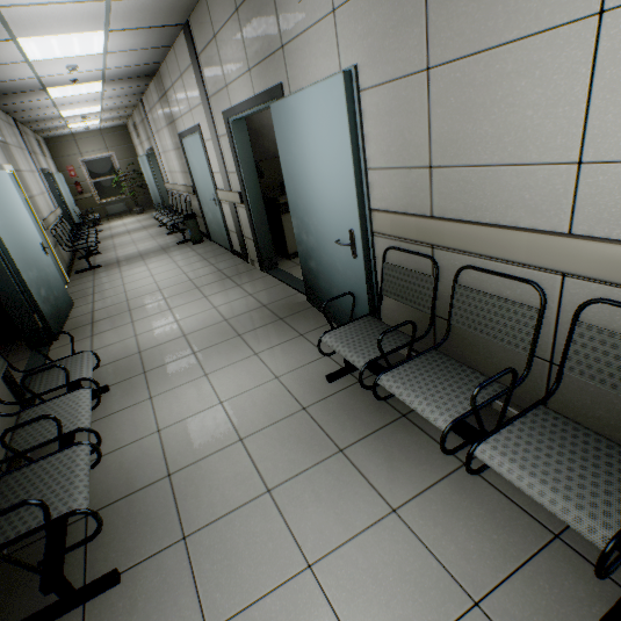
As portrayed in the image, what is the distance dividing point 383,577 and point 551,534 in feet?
2.56

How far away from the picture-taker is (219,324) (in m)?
4.27

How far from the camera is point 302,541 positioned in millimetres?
1807

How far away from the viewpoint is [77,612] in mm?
1662

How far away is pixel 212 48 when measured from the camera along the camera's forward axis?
4.48 metres

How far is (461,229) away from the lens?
213cm

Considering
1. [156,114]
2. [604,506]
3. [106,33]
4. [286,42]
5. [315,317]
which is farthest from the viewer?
[156,114]

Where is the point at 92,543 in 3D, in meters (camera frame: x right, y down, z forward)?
(-1.21, 1.30, 1.97)

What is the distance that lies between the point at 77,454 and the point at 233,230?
16.4 ft

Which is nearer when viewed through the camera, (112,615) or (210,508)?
(112,615)

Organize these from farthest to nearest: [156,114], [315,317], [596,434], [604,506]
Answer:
[156,114], [315,317], [596,434], [604,506]

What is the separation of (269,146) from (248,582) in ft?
18.7

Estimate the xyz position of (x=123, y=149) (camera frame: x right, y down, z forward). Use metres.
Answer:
(-7.61, -6.51, 15.09)

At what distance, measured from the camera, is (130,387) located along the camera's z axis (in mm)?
3373

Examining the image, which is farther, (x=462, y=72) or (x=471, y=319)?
(x=471, y=319)

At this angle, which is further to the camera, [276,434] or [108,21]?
[108,21]

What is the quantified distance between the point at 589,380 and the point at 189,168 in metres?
7.79

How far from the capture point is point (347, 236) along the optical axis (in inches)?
114

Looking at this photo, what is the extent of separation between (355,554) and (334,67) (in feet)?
9.86

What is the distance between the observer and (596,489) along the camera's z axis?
1.35 meters

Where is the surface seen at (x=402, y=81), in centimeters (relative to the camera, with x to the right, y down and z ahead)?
(52, -131, 221)

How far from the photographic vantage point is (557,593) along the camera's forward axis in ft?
4.79

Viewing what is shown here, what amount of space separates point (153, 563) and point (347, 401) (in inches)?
59.8
